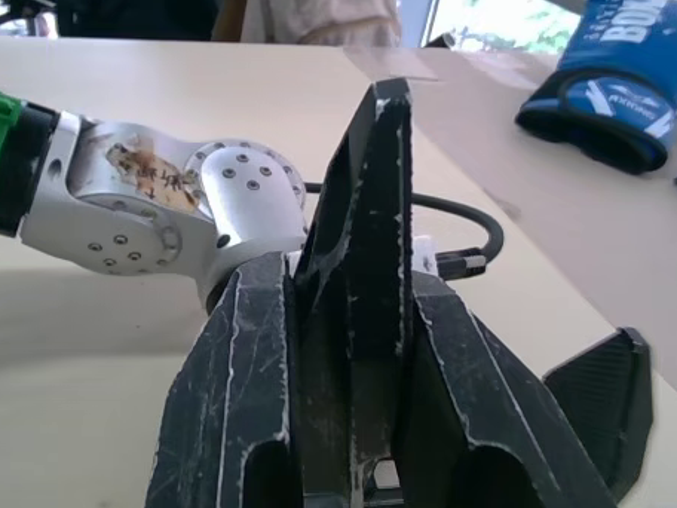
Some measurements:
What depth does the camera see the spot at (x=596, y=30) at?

The distance from the camera to the spot at (x=596, y=30) is 24 in.

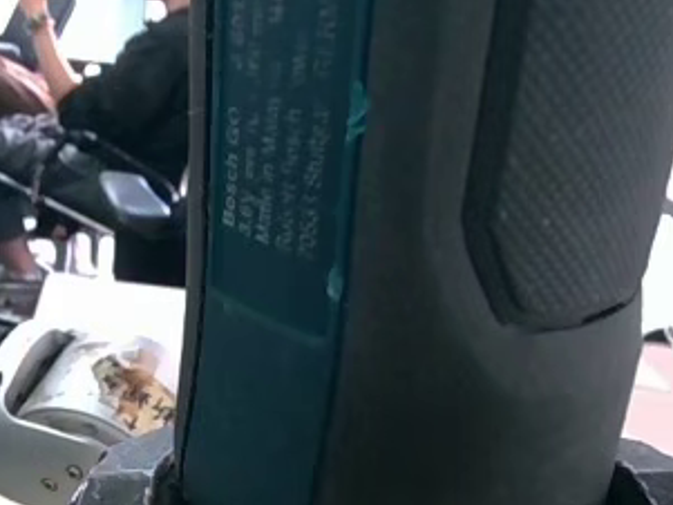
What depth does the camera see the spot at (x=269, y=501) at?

The distance from the camera to the spot at (x=269, y=501) is 3 in.

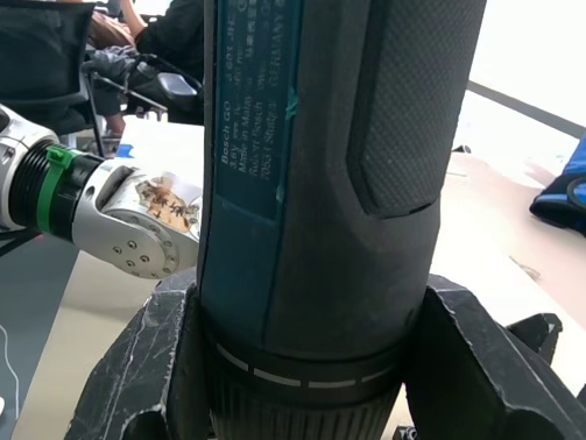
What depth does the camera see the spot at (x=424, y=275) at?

The distance from the camera to the spot at (x=424, y=275) is 3 in.

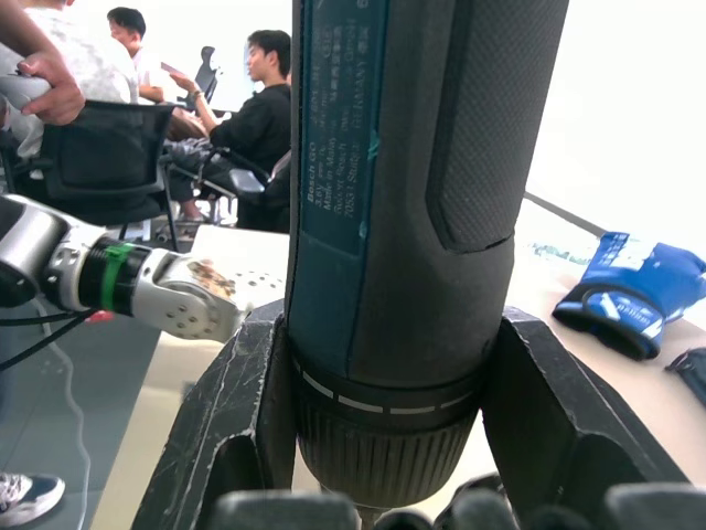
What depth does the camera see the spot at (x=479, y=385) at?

The distance from the camera to the spot at (x=479, y=385) is 3 in.

